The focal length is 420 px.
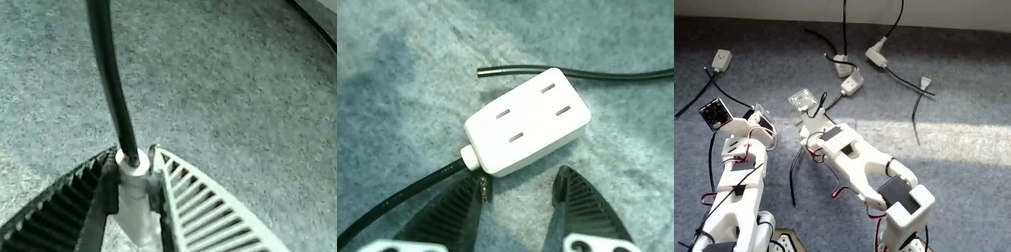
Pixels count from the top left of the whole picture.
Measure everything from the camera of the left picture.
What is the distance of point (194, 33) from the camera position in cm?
28.0

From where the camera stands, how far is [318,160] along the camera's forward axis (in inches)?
10.74

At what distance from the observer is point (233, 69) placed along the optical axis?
0.280m

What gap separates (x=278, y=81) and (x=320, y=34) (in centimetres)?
8.7

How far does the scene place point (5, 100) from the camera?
0.193 metres

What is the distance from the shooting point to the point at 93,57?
0.230m

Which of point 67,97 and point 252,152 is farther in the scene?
point 252,152

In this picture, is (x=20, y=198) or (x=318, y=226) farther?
(x=318, y=226)

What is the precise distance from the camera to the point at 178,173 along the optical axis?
11.6 centimetres

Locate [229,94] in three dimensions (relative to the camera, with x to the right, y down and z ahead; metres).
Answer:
(0.038, -0.020, 0.266)

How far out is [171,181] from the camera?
113 mm

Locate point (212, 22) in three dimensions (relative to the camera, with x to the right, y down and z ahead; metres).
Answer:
(0.031, -0.073, 0.295)

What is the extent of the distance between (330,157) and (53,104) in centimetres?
18.1

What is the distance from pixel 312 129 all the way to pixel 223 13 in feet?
0.337

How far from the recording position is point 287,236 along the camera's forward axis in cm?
23.1

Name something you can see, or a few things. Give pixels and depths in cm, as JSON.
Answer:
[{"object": "white two-prong plug", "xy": [133, 208], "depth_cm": 13.0}]

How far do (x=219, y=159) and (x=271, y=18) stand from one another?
150mm
